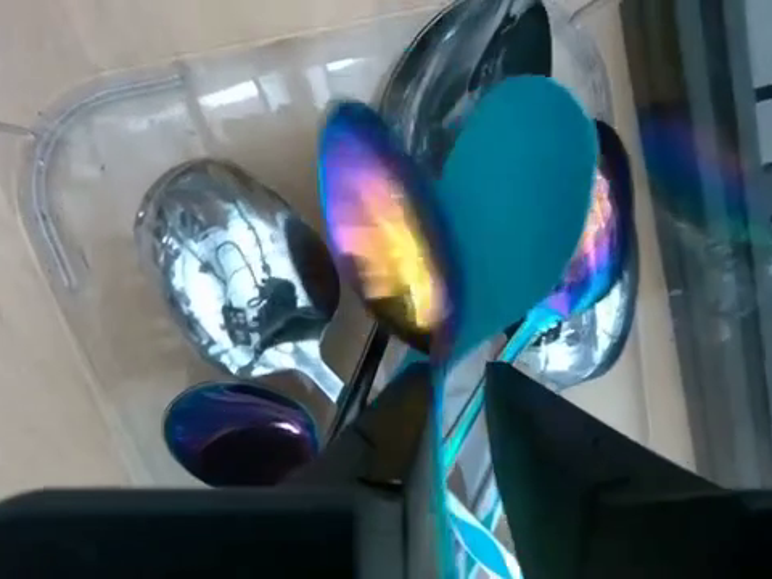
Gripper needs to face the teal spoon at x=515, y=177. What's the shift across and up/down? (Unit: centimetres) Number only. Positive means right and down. 1.0, -4.2
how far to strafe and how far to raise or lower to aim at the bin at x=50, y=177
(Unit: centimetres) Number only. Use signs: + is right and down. -9.2, -3.9
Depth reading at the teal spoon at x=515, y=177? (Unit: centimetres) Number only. 9.6
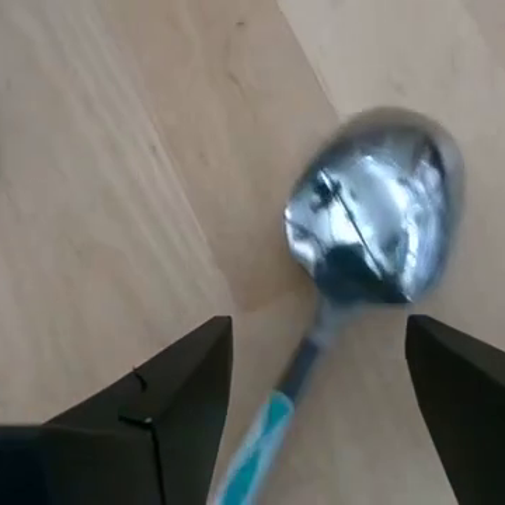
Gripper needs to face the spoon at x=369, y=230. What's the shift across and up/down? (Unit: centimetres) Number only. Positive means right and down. 1.2, -2.4
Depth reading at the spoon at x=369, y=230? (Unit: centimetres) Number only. 10.6
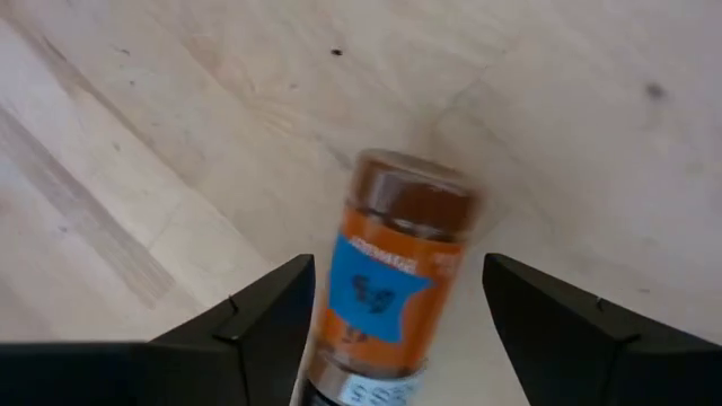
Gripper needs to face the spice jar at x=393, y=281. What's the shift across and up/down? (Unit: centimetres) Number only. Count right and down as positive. -0.2, 0.3
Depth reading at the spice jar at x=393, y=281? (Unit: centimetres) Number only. 10.7
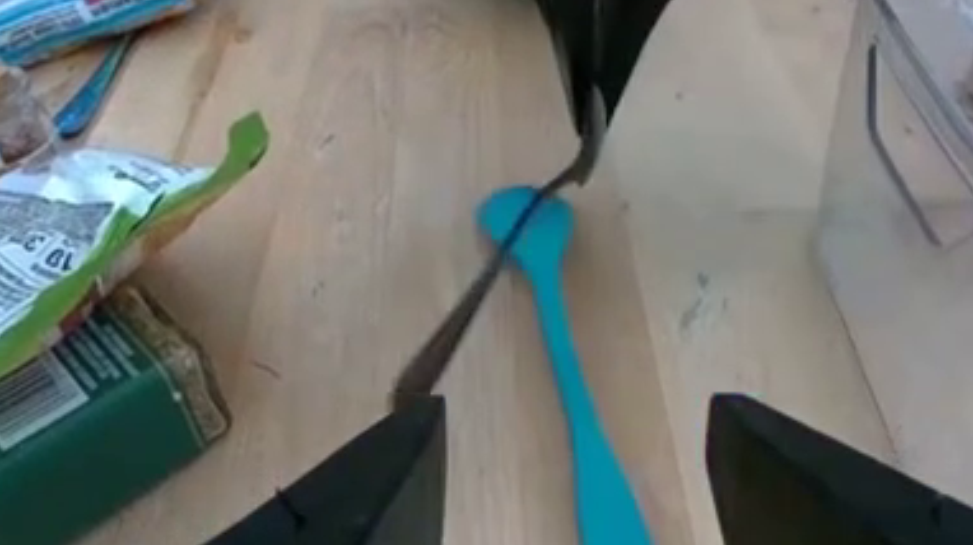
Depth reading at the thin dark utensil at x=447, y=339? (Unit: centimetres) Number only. 28.5
